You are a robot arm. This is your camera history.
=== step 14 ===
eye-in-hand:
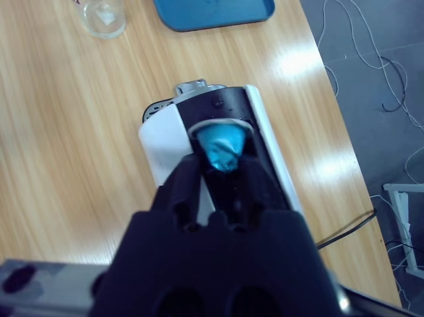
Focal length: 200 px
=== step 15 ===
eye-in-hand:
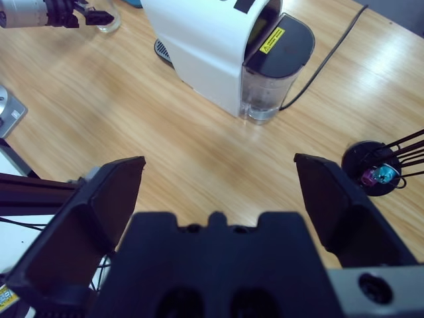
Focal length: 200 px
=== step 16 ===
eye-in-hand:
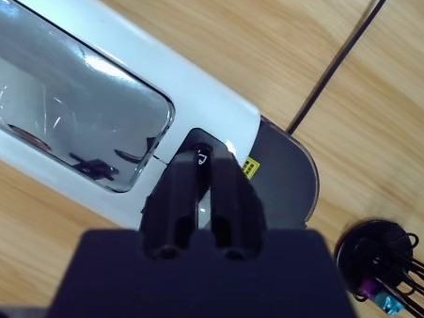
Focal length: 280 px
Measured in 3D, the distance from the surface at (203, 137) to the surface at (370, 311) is forty-two centimetres.
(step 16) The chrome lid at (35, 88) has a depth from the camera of eleven centimetres.
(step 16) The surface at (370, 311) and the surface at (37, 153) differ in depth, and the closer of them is the surface at (37, 153).
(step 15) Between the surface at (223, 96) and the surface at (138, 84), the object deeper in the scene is the surface at (138, 84).
